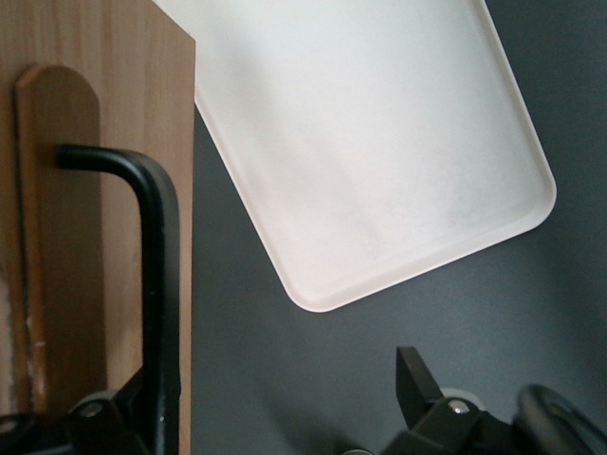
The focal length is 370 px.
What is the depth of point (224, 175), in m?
0.365
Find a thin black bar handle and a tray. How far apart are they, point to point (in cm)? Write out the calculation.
Thin black bar handle: at (150, 184), depth ~ 10.4 cm
Tray: at (370, 125), depth ~ 33.9 cm
Gap across the image ~ 13.2 cm
Depth gap = 33.9 - 10.4 = 23.5 cm
Total distance = sqrt(gap across the image**2 + depth gap**2) = sqrt(13.2**2 + 23.5**2) = 27.0 cm
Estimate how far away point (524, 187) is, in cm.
33.3
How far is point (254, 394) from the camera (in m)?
0.404
